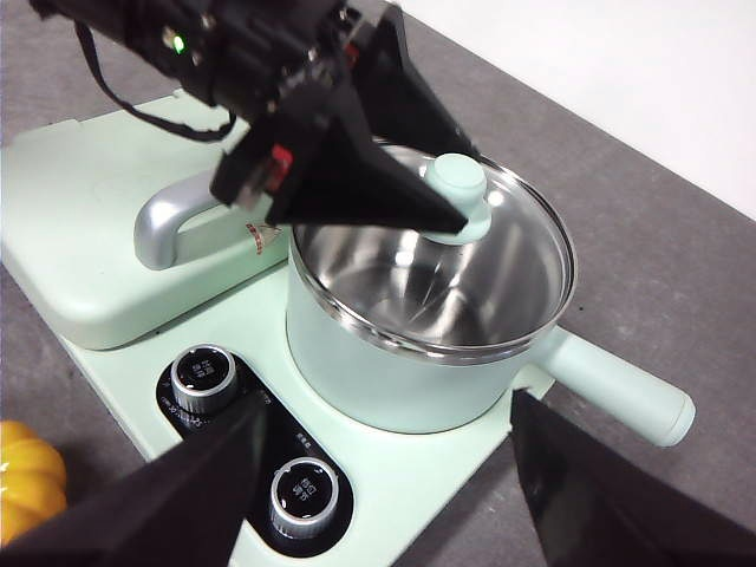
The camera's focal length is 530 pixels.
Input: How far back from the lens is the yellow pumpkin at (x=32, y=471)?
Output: about 26.6 cm
